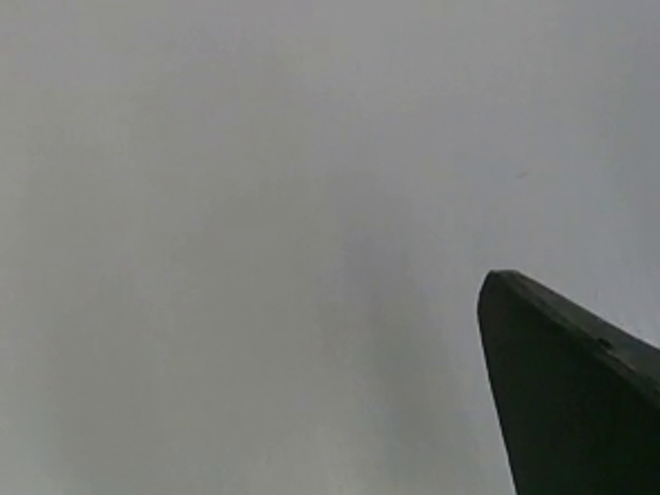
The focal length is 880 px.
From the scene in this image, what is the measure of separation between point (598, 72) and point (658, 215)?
59mm

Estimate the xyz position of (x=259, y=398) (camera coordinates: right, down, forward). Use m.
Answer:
(-0.028, 0.058, 0.342)

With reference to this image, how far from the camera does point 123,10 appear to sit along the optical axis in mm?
391

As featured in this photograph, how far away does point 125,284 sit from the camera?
363mm

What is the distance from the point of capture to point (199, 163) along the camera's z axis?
1.205 feet

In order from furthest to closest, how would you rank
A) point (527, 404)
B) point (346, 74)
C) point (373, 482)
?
point (346, 74) → point (373, 482) → point (527, 404)

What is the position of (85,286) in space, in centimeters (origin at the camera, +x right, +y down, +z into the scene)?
(-10.4, 1.7, 36.7)

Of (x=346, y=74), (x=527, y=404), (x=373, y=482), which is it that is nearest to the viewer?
(x=527, y=404)

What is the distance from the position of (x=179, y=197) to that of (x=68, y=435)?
0.108m

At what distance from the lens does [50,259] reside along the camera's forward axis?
0.372 m

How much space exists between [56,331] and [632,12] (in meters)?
0.266

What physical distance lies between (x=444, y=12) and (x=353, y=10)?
38mm

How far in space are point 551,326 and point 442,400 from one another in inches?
8.35

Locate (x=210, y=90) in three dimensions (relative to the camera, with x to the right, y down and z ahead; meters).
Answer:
(-0.052, -0.068, 0.374)

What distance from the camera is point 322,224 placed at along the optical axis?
0.352m

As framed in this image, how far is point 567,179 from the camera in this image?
0.337 meters

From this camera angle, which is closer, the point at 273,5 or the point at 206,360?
the point at 206,360

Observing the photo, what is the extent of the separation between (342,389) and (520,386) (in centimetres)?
20.5

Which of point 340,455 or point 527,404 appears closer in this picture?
point 527,404

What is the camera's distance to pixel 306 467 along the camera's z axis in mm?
334

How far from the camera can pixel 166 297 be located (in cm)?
35.8

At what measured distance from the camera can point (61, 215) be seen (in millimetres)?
375

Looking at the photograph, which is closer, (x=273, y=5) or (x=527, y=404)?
(x=527, y=404)
